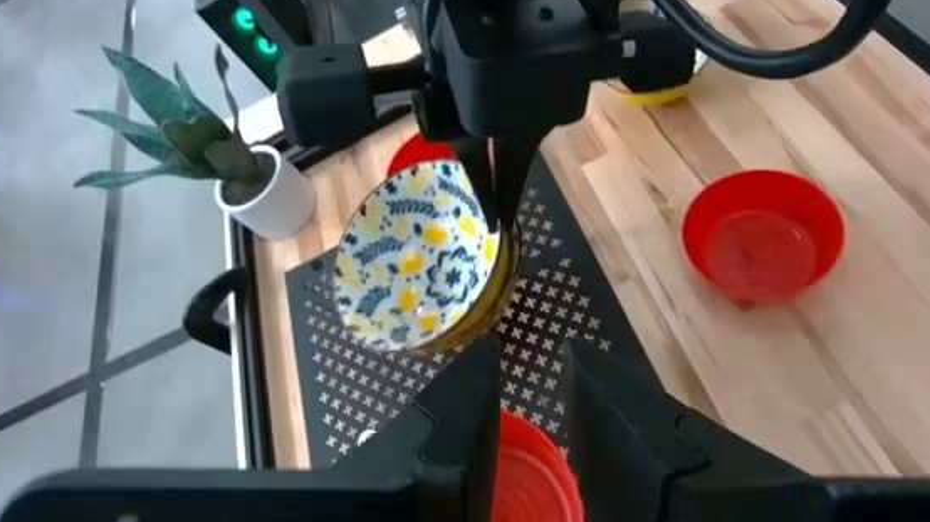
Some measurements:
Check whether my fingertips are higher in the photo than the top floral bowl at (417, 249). no
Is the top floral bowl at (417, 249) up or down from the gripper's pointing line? down
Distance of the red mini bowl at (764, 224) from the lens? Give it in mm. 487 mm
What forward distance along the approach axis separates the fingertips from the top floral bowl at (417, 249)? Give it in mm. 250 mm
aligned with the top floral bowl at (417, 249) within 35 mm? no
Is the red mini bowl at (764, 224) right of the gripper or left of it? right
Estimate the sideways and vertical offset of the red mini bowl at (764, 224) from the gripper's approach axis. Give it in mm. 235 mm to the right, 72 mm down
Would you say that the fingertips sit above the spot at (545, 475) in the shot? yes
